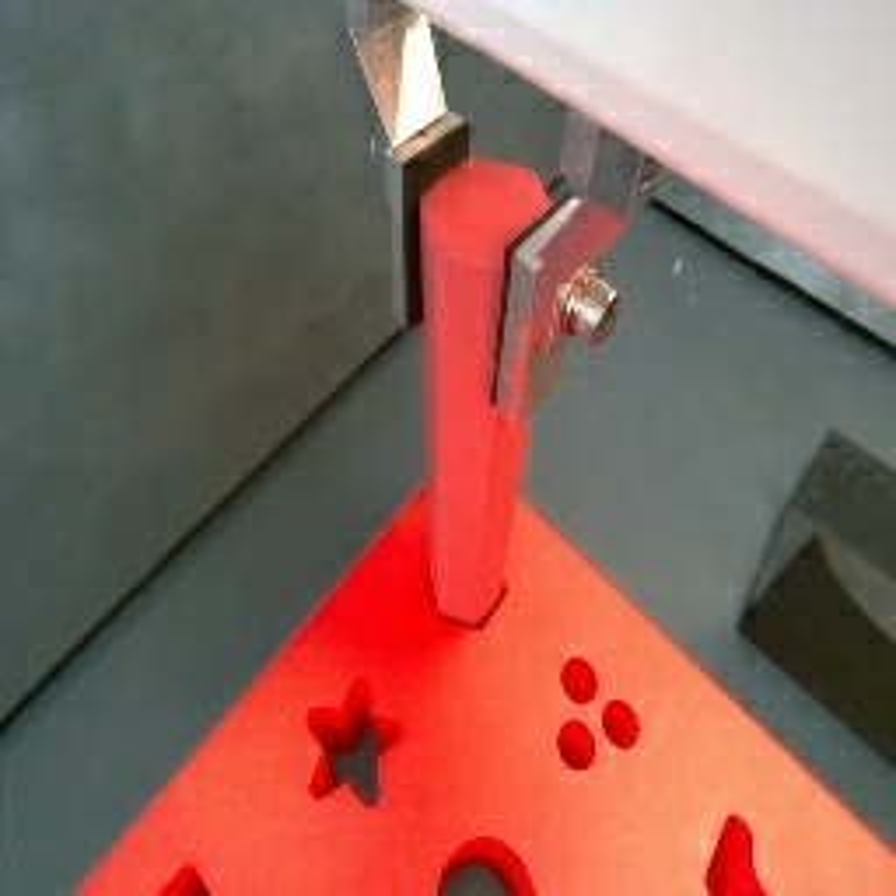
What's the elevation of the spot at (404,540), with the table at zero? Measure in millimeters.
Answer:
Relative to the table, the height of the spot at (404,540) is 48 mm.
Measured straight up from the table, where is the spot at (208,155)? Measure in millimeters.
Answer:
Relative to the table, the height of the spot at (208,155) is 104 mm.
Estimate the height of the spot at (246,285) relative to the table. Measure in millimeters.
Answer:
Measured up from the table, the spot at (246,285) is at 60 mm.
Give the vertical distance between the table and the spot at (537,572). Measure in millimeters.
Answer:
Measured up from the table, the spot at (537,572) is at 49 mm.
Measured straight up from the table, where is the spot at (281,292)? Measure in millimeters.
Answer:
Measured up from the table, the spot at (281,292) is at 50 mm.
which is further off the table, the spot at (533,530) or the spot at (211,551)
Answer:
Of the spot at (533,530) and the spot at (211,551), the spot at (533,530) is higher.
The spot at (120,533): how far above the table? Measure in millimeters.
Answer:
The spot at (120,533) is 22 mm above the table.
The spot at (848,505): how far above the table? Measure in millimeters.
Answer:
Relative to the table, the height of the spot at (848,505) is 19 mm.
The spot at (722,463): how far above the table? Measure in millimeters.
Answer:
Relative to the table, the height of the spot at (722,463) is 0 mm.
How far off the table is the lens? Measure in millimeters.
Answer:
The lens's height over the table is 271 mm.
